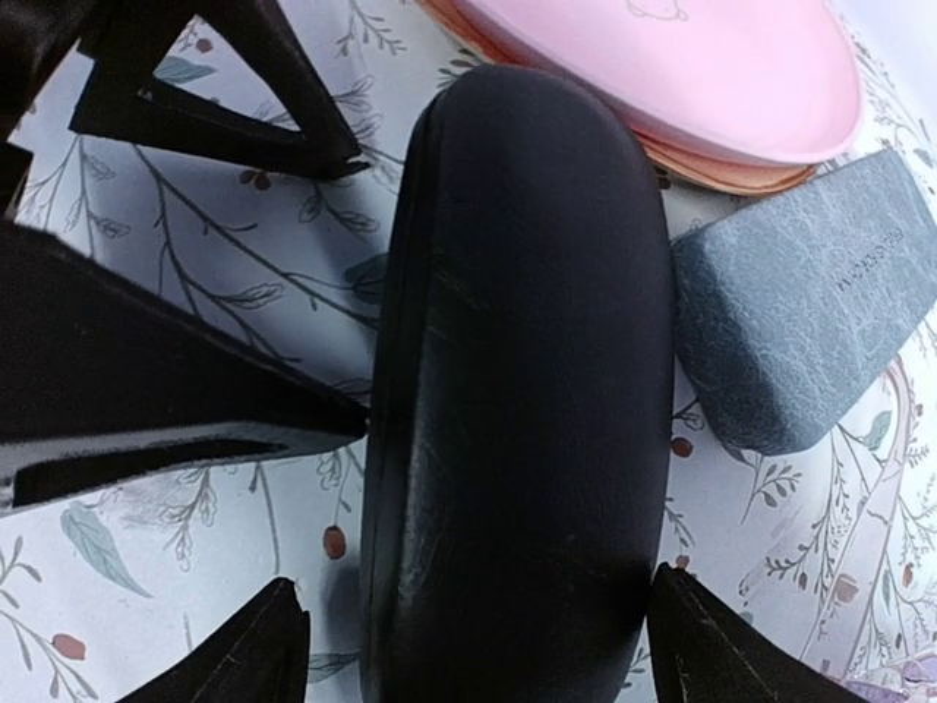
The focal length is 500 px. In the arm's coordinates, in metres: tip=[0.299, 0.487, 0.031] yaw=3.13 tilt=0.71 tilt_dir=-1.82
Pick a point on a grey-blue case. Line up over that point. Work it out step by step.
Grey-blue case: pixel (805, 289)
Going straight down, the gripper lands at: (477, 604)
Gap right in the image ≈ 0.092 m
Gap up in the image ≈ 0.071 m
Image right, in the arm's axes = (cos(yaw), sin(yaw)) = (cos(3.13), sin(3.13)) = (-1.000, 0.012)
Image up, in the arm's axes = (-sin(yaw), cos(yaw)) = (-0.012, -1.000)
Move = gap right * image right + gap up * image up = 0.092 * (-1.000, 0.012) + 0.071 * (-0.012, -1.000) = (-0.093, -0.070) m
New position = tip + move = (0.299, 0.487) + (-0.093, -0.070) = (0.206, 0.417) m
Length of the move = sqrt((-0.093)^2 + (-0.070)^2) = 0.116 m
Lined up before the move (within 0.02 m)? 0.116 >= 0.02, so no
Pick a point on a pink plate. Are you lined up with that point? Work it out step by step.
Pink plate: pixel (743, 81)
Going straight down, the gripper lands at: (477, 604)
Gap right in the image ≈ 0.109 m
Gap up in the image ≈ 0.164 m
Image right, in the arm's axes = (cos(yaw), sin(yaw)) = (cos(3.13), sin(3.13)) = (-1.000, 0.012)
Image up, in the arm's axes = (-sin(yaw), cos(yaw)) = (-0.012, -1.000)
Move = gap right * image right + gap up * image up = 0.109 * (-1.000, 0.012) + 0.164 * (-0.012, -1.000) = (-0.111, -0.163) m
New position = tip + move = (0.299, 0.487) + (-0.111, -0.163) = (0.188, 0.324) m
Length of the move = sqrt((-0.111)^2 + (-0.163)^2) = 0.197 m
Lined up (within 0.02 m)? 0.197 >= 0.02, so no
